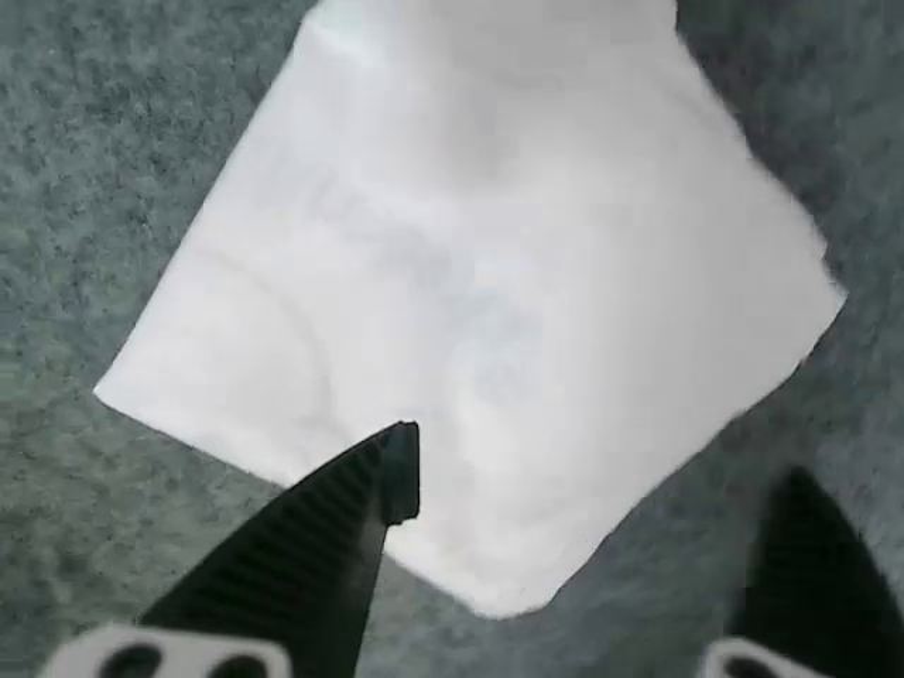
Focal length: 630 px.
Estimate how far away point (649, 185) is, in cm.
17.7
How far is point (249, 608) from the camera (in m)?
0.084
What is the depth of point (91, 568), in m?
0.245
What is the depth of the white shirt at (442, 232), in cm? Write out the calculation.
True size ≈ 17.4 cm
Edges: (251, 124), (751, 407)
Size in the image = √((751 - 251)² + (407 - 124)²) = 575 px
Distance from the camera = focal length · true size / size in the image = 630 · 17.4 / 575 = 19.1 cm
